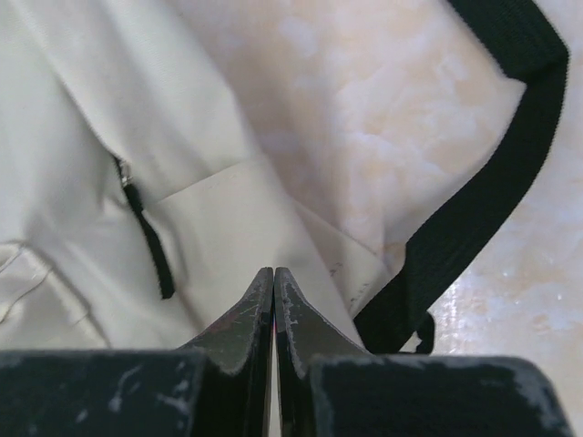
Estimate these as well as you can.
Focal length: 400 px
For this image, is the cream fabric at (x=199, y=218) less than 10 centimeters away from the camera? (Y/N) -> N
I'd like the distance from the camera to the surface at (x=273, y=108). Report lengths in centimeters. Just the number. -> 21.1
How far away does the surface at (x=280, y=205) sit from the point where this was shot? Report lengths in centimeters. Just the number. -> 18.1
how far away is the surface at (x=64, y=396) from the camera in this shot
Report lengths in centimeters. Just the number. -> 3.1
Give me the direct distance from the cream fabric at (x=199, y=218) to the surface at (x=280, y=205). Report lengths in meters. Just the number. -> 0.039
